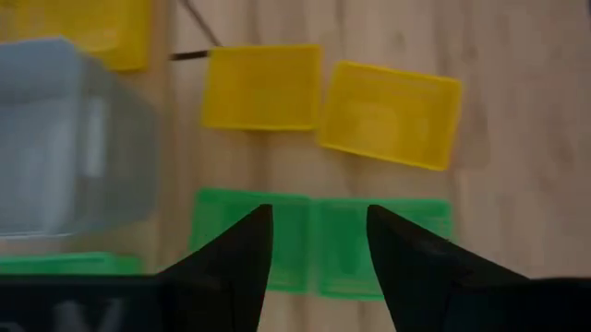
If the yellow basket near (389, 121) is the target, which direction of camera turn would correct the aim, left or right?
right

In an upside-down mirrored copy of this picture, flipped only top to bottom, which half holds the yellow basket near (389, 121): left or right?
right

